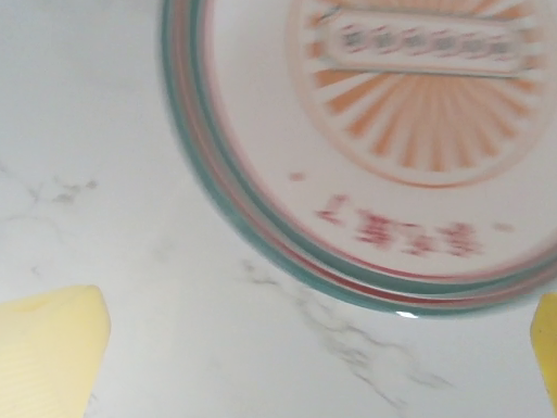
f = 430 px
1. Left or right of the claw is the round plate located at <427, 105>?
Right.
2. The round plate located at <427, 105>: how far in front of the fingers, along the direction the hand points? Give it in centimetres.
9.1 cm.
